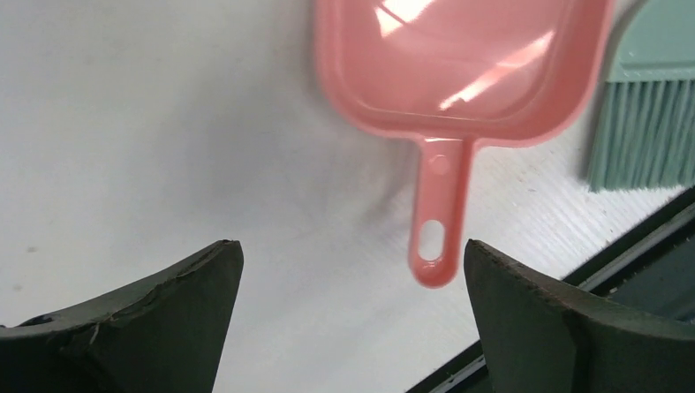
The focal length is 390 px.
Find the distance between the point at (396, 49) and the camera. The depth is 20.6 cm.
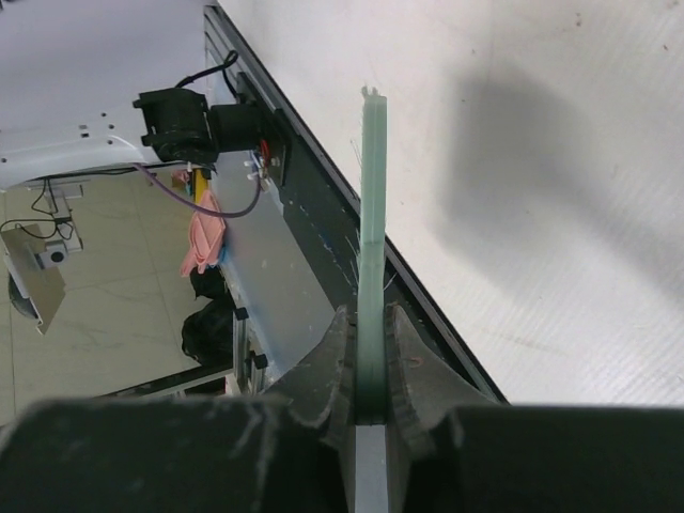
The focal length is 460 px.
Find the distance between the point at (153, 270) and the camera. The depth is 313.5 cm.
